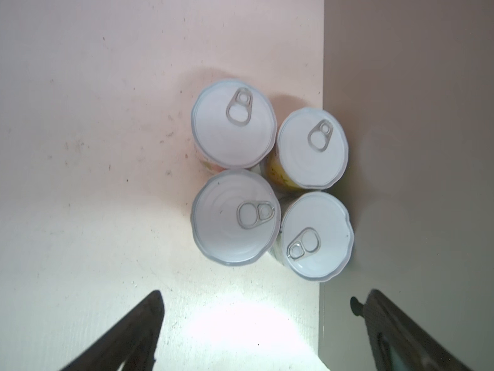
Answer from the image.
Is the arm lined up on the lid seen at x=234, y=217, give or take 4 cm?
Yes.
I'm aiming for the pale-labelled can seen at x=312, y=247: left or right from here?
right
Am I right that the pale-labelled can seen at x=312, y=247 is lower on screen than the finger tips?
No.
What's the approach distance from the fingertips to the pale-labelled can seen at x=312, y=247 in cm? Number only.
8
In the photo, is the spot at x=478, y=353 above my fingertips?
No.
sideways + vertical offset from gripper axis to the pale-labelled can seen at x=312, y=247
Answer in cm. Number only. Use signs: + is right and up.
[5, -4]
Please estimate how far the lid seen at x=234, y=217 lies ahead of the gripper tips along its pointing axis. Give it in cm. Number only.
8
